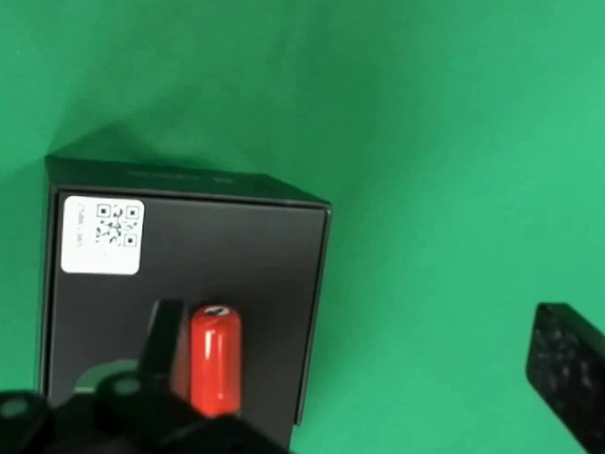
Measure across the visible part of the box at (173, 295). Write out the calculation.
Physical size ≈ 10.1 cm
Edges: (43, 277), (316, 316)
Size in the image = √((316 − 43)² + (316 − 277)²) = 276 px
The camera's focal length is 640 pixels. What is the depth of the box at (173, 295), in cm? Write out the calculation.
Distance = focal length × physical size / size in the image = 640 × 10.1 / 276 = 23.4 cm
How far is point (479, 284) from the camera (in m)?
0.368
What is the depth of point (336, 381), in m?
0.351
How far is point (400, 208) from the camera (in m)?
0.338
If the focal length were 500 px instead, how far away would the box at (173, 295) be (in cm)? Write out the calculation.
Distance = focal length × physical size / size in the image = 500 × 10.1 / 276 = 18.3 cm
